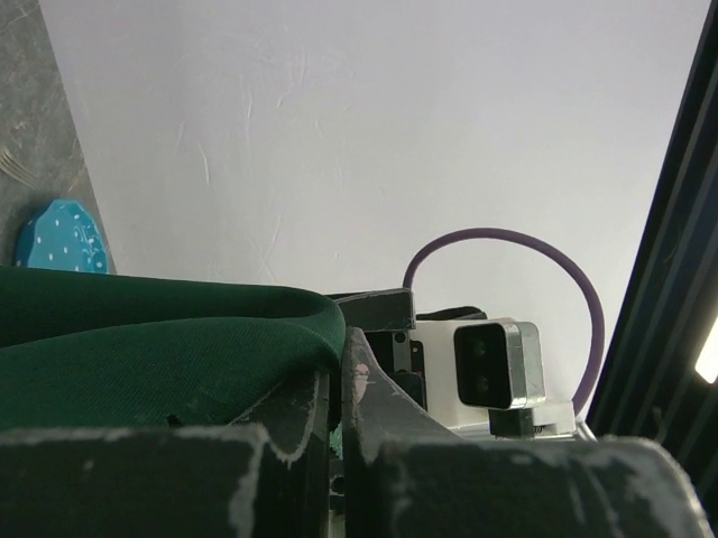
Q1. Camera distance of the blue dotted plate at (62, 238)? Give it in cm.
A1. 59.5 cm.

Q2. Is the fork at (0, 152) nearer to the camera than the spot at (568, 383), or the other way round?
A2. The fork at (0, 152).

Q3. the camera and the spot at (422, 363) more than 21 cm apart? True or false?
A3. True.

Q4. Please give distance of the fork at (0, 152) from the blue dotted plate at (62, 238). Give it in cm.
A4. 13.2 cm.

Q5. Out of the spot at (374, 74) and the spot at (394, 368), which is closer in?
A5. The spot at (394, 368).

